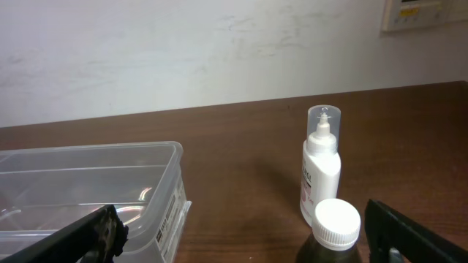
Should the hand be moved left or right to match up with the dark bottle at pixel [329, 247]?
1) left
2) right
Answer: 2
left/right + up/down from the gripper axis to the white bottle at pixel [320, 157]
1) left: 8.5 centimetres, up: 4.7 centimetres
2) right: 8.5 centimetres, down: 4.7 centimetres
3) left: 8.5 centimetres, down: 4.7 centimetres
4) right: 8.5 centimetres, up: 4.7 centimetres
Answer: 2
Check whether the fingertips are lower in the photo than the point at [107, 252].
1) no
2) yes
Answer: 1
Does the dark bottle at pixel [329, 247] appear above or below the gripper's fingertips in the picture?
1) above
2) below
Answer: 2
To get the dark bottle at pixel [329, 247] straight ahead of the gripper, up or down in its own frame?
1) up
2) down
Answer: 2
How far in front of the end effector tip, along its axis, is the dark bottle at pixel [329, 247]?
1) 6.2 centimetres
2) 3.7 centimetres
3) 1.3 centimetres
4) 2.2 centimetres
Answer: 2
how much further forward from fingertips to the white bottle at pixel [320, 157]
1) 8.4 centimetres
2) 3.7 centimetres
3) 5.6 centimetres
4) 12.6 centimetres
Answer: 4
